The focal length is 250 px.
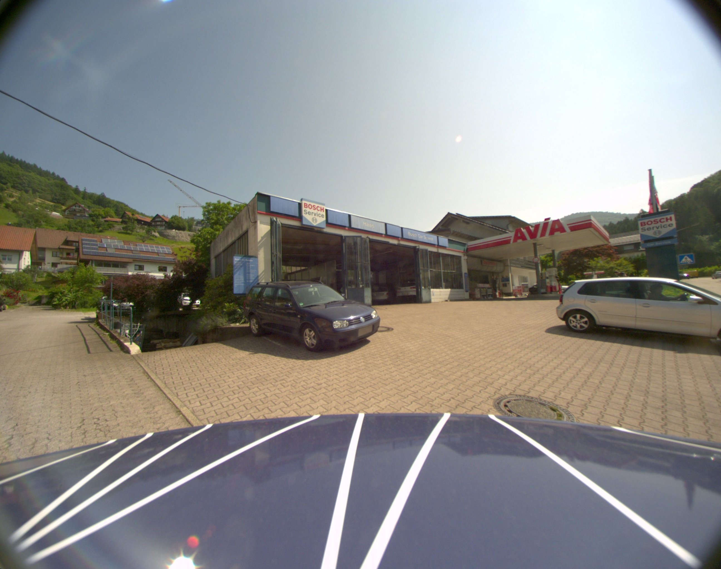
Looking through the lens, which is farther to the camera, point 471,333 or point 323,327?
point 471,333

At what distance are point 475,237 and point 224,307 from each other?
2271 centimetres

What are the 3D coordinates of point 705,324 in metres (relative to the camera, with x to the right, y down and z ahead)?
(6.89, 0.75, 5.08)

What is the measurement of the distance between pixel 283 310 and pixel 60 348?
268 inches

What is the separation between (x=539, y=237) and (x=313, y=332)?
18.3m

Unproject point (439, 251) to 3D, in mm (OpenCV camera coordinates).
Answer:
(5670, -2641, 18563)

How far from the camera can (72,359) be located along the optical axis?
606 centimetres

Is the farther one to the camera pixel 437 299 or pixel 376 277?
pixel 376 277

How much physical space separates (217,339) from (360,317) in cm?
577

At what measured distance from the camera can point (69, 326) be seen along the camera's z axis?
12.8 meters

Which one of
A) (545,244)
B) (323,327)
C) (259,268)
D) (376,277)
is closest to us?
(323,327)

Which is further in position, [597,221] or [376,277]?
[376,277]

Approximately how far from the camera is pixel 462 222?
28261 millimetres

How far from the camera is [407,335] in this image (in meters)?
7.07

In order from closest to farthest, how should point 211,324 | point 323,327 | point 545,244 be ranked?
point 323,327 → point 211,324 → point 545,244

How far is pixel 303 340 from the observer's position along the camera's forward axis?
17.6 feet

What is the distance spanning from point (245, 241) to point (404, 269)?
1729cm

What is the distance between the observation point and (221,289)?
418 inches

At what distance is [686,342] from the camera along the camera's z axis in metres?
5.31

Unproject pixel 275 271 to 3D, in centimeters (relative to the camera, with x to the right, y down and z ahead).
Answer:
(-348, -65, 1016)

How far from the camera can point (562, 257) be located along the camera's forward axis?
144ft

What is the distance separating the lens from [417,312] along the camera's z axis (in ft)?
39.6

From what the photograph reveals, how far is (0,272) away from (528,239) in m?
77.6
